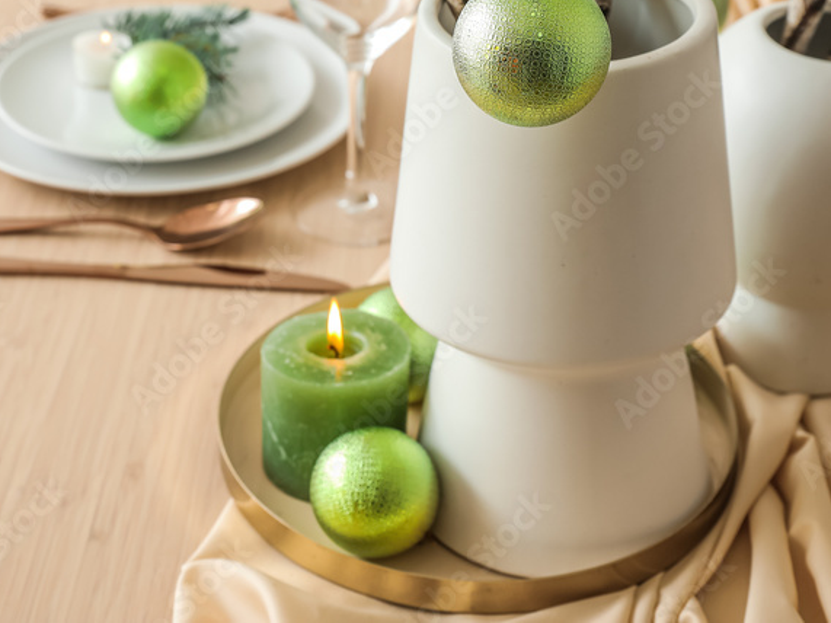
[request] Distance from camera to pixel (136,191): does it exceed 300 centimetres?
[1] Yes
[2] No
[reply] 2
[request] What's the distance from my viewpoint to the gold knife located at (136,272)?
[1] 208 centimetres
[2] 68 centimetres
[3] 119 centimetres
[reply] 3
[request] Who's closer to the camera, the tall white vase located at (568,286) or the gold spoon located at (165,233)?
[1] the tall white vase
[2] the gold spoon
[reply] 1
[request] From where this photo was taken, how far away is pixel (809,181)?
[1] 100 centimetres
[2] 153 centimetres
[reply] 1
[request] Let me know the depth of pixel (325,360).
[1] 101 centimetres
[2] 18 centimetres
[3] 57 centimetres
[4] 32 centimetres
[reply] 1
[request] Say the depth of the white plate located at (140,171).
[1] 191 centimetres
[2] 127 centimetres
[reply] 2
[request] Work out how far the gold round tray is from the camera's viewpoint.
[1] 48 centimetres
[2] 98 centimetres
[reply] 2
